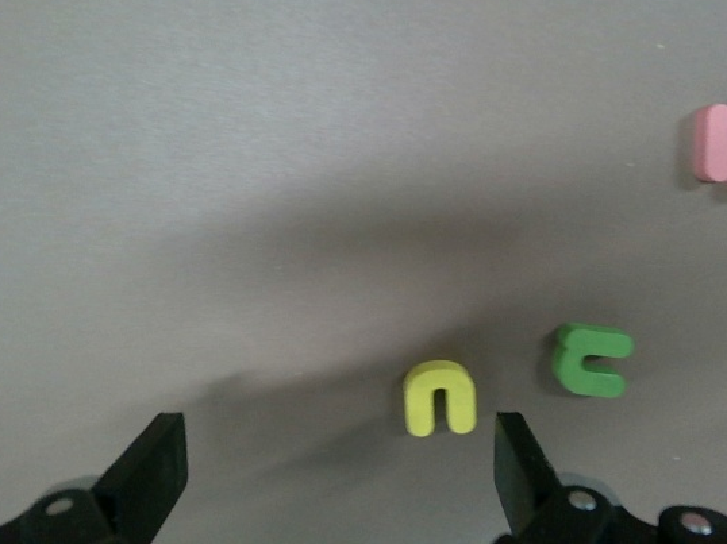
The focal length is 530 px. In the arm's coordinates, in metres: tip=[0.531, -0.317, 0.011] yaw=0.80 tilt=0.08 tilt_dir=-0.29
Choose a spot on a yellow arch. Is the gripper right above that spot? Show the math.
Yellow arch: pixel (431, 375)
Spot straight below the gripper: (343, 395)
Offset right in the picture ≈ 0.031 m
Offset up in the picture ≈ 0.009 m
Picture right, in the arm's axes = (cos(yaw), sin(yaw)) = (cos(0.80), sin(0.80)) = (0.697, 0.717)
Picture up, in the arm's axes = (-sin(yaw), cos(yaw)) = (-0.717, 0.697)
Move = offset right * picture right + offset up * picture up = 0.031 * (0.697, 0.717) + 0.009 * (-0.717, 0.697) = (0.015, 0.028) m
Target = tip + move = (0.531, -0.317) + (0.015, 0.028) = (0.546, -0.289) m
Length of the move = sqrt(0.015^2 + 0.028^2) = 0.032 m
Lined up (within 0.02 m)? 0.032 >= 0.02, so no
